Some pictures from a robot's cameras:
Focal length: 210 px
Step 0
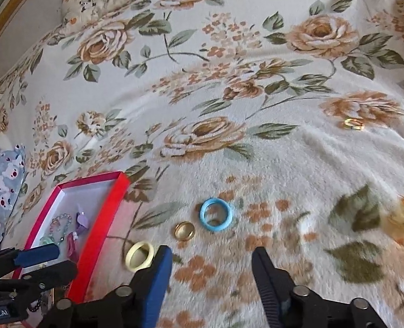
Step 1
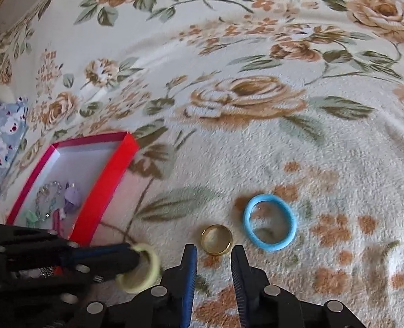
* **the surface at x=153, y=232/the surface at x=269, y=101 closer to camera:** the surface at x=153, y=232
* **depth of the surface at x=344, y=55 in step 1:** 25.1 cm
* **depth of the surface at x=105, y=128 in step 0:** 56.6 cm
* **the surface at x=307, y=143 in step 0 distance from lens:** 24.1 cm
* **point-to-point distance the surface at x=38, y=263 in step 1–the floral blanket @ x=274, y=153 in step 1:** 20.8 cm
